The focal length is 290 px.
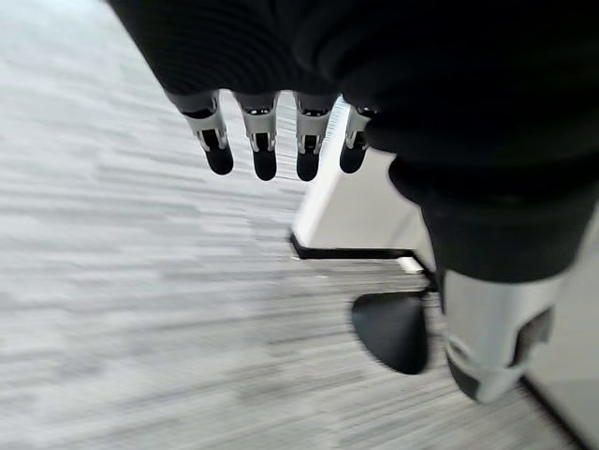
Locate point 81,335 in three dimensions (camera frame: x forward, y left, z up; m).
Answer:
(0.569, 0.436, -0.182)

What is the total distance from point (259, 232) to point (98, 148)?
0.674 m

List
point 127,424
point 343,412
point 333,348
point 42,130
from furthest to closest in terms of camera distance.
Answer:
1. point 42,130
2. point 333,348
3. point 343,412
4. point 127,424

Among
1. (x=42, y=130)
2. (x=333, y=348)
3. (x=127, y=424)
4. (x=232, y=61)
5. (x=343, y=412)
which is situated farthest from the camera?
(x=42, y=130)

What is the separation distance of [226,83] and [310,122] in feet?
0.225

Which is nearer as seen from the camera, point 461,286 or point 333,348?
point 461,286

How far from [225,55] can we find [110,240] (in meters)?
0.859

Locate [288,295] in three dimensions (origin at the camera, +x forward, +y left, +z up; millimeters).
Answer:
(805, 48, -150)

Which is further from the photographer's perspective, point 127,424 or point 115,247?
point 115,247

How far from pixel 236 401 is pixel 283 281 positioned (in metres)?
0.344

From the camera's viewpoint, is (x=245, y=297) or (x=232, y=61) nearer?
(x=232, y=61)

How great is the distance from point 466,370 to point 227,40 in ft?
0.339

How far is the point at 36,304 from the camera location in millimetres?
588

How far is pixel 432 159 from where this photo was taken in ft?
0.182

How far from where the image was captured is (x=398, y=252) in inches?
42.26

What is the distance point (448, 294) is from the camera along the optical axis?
74 mm

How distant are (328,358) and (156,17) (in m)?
0.717

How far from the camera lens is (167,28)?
60mm

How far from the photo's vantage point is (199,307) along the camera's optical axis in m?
0.696

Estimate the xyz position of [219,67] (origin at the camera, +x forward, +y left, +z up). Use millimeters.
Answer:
(69, 20, 41)

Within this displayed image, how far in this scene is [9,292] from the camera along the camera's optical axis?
59.0cm

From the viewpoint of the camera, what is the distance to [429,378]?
0.734m

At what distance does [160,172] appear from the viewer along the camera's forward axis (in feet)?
3.464
